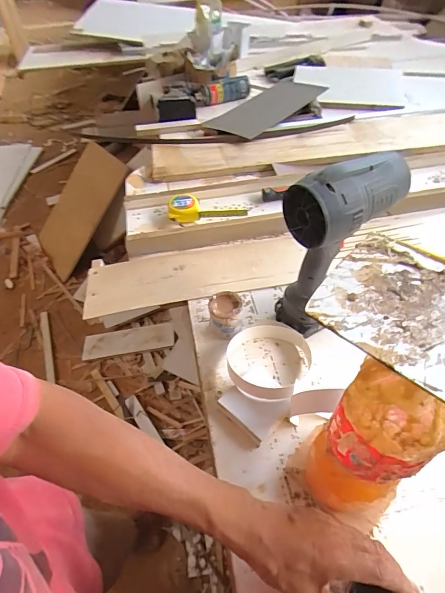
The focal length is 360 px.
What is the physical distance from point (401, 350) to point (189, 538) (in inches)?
44.54

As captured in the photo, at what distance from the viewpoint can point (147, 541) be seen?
107.7 cm

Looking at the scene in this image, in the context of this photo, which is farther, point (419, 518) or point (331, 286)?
point (419, 518)

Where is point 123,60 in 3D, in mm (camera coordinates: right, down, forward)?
(-519, -1231, 1890)

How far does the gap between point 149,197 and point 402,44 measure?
1539mm

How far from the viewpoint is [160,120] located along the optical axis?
108.7cm

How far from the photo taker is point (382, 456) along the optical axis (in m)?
0.268

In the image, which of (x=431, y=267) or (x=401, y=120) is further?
(x=401, y=120)

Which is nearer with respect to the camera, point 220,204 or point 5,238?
point 220,204

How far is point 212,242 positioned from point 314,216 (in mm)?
340

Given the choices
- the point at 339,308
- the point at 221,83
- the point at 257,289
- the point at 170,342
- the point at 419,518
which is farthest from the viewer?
the point at 170,342

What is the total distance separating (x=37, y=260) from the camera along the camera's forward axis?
1890 millimetres

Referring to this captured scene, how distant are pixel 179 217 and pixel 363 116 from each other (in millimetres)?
689

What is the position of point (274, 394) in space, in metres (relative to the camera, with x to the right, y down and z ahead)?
(0.070, 0.132, 0.486)

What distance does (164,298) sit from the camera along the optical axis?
641mm

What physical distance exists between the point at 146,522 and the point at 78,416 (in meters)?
0.968

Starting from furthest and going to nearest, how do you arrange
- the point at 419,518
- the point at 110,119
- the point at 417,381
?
the point at 110,119, the point at 419,518, the point at 417,381

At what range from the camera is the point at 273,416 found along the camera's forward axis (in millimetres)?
481

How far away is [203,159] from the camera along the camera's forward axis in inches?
36.76

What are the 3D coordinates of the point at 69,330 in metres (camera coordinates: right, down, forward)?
(-0.684, 0.154, 1.616)

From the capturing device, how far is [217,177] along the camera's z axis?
3.009ft

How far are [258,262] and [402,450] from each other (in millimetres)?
486

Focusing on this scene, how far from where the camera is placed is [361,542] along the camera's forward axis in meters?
0.316
